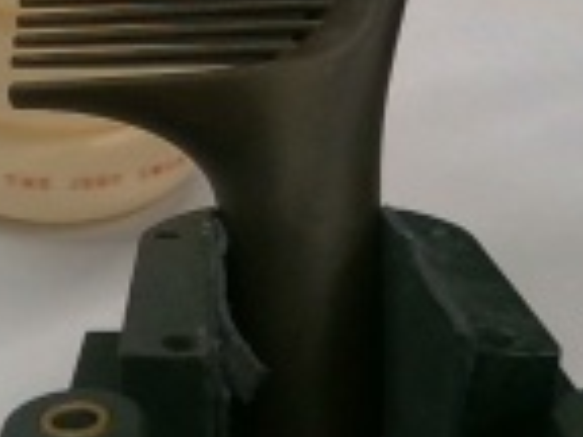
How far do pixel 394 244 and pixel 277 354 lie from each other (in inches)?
0.64

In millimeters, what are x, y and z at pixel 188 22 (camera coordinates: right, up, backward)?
(-11, 21, -96)

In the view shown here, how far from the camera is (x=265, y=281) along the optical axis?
0.089 m

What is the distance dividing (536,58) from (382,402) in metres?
0.339

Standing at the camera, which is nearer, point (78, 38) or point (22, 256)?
point (78, 38)

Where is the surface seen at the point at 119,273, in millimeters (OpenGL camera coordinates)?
(-49, -16, -245)

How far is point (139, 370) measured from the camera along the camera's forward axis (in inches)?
2.74

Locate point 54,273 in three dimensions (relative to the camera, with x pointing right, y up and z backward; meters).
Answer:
(-0.066, -0.015, -0.240)

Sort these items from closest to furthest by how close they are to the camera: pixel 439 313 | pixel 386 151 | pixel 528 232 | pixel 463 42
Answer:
pixel 439 313
pixel 528 232
pixel 386 151
pixel 463 42

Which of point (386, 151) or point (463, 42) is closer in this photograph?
point (386, 151)

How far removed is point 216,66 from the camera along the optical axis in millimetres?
93

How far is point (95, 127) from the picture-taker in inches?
9.29

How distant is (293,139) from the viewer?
90mm

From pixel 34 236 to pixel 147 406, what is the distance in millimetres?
191

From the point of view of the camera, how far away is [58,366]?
0.704ft

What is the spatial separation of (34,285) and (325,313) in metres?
0.164

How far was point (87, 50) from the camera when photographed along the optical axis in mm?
95

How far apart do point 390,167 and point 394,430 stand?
232 mm

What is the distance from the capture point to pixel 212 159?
0.092 m

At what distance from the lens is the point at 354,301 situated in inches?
3.57

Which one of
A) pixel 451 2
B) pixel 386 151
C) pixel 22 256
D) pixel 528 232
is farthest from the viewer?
pixel 451 2

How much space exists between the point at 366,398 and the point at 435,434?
0.041 ft

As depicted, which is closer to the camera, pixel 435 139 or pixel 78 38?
pixel 78 38
